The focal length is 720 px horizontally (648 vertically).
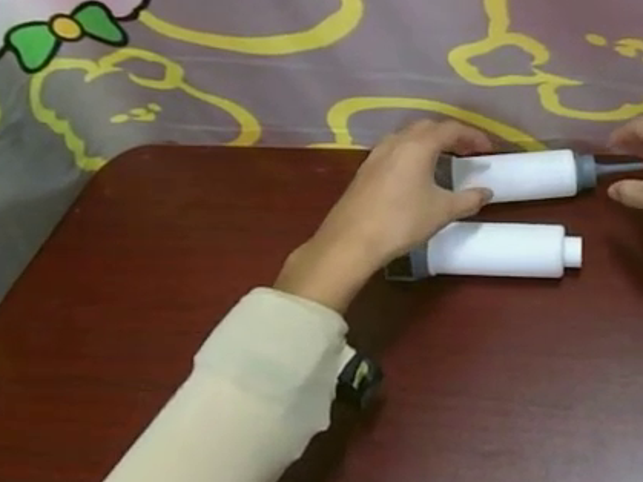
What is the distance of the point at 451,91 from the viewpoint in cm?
56.8

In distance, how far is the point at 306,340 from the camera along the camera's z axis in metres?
0.412

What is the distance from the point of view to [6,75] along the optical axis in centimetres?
63.8

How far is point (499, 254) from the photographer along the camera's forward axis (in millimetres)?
516

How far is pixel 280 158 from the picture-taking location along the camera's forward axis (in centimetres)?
68.8

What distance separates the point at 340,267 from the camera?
44.2 cm

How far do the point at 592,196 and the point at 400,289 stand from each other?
17.5cm

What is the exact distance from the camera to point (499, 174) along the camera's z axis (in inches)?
21.85

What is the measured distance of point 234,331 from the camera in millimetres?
418

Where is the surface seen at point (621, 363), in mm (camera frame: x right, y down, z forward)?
(200, 96, 477)

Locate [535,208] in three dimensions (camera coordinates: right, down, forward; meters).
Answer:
(0.168, -0.026, 0.571)

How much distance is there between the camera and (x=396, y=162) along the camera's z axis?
0.465 meters

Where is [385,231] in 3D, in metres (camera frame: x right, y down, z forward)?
(0.037, -0.005, 0.450)

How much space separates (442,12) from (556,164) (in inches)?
6.27
